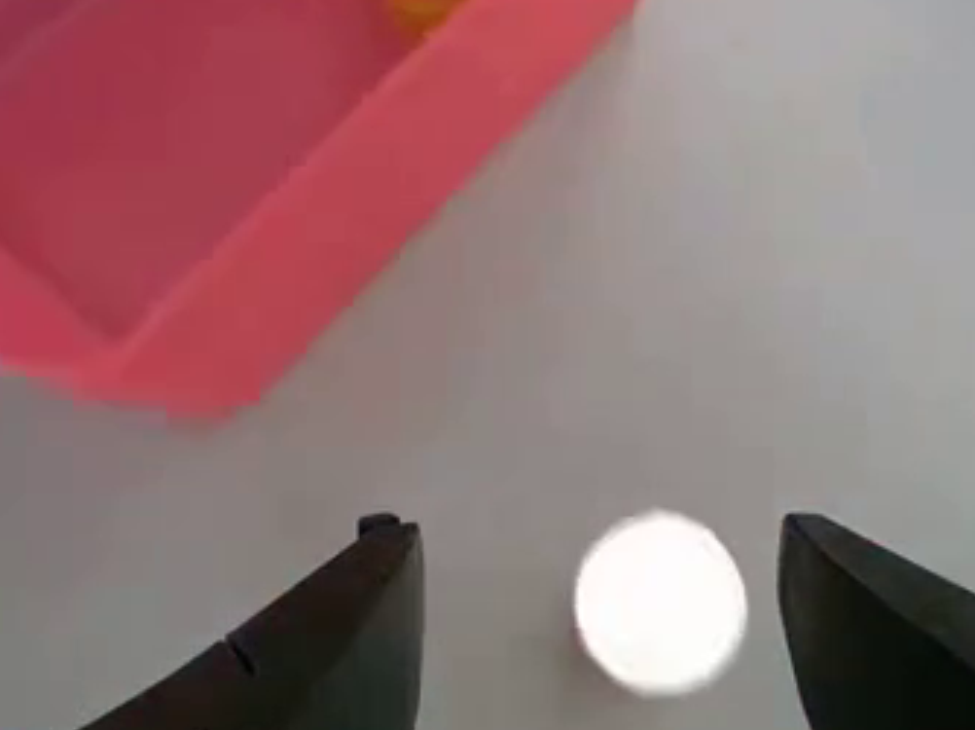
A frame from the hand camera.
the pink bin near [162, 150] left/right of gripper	left
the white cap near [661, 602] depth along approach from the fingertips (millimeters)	29
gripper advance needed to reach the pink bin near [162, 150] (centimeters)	14
